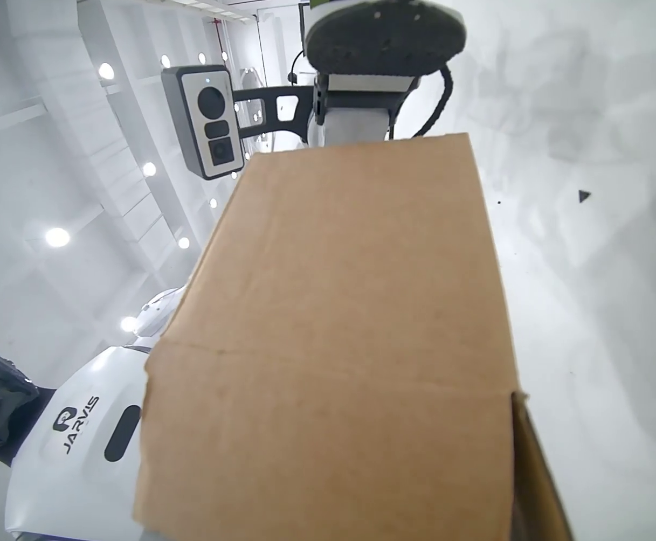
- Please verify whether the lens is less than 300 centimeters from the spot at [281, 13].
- No
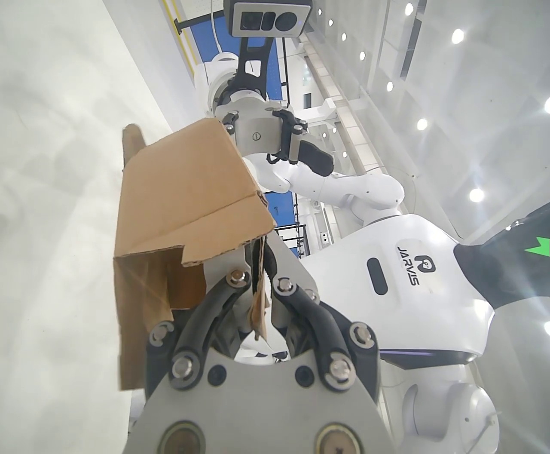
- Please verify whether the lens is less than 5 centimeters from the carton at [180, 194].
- No
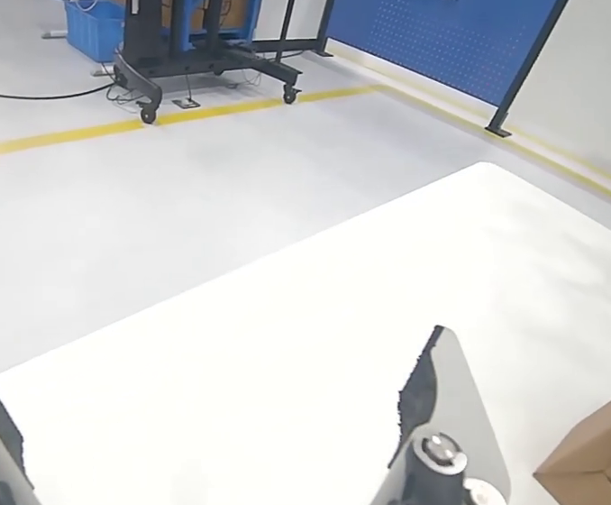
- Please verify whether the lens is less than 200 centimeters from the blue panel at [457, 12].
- No
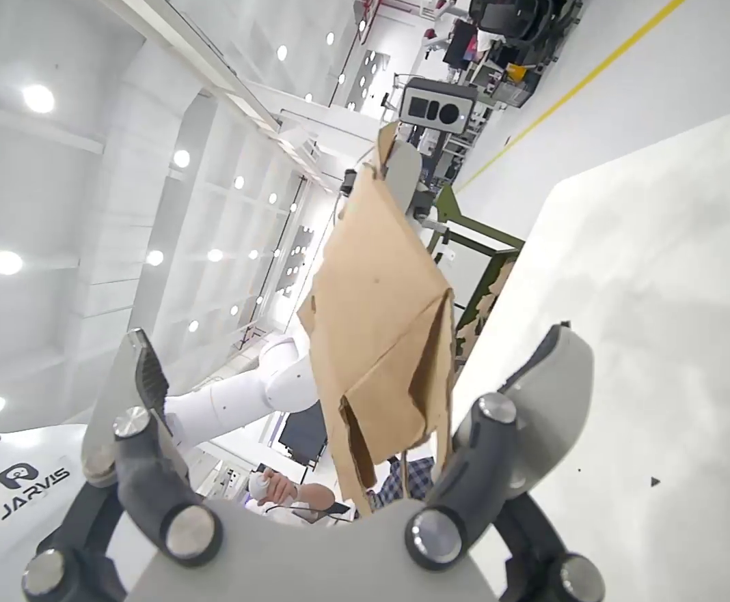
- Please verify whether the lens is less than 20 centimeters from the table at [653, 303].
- No
